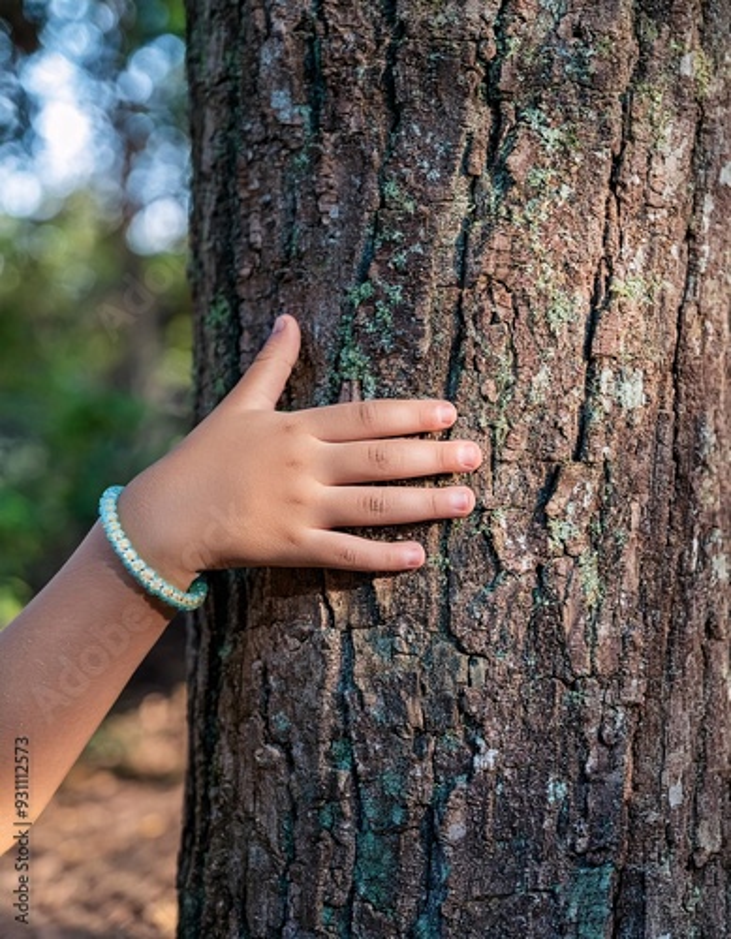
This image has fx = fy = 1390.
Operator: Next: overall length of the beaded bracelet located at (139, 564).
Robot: 2.0 inches
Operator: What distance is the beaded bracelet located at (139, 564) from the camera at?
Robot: 20.1 inches
